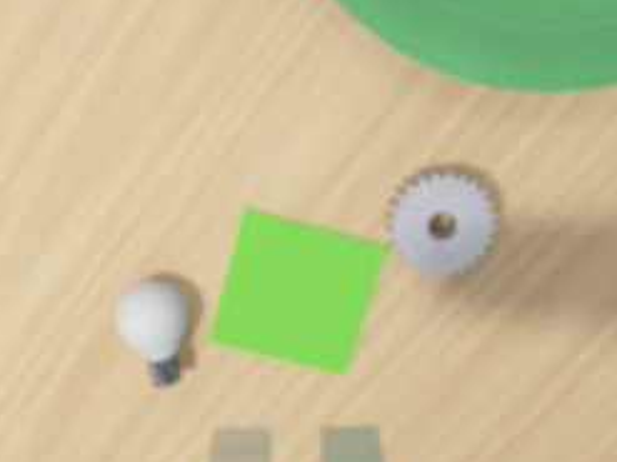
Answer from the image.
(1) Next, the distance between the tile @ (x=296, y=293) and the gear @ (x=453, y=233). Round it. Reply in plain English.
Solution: It's about 6 centimeters.
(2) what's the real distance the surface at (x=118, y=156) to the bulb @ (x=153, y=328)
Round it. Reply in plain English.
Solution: 6 centimeters or so.
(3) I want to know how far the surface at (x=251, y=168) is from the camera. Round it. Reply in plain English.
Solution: About 28 centimeters from the camera.
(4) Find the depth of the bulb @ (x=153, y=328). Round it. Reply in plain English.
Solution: 27 centimeters.
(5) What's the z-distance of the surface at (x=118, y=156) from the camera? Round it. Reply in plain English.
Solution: Looks like 28 centimeters.
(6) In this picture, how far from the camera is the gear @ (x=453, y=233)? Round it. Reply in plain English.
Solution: Somewhere near 28 centimeters.
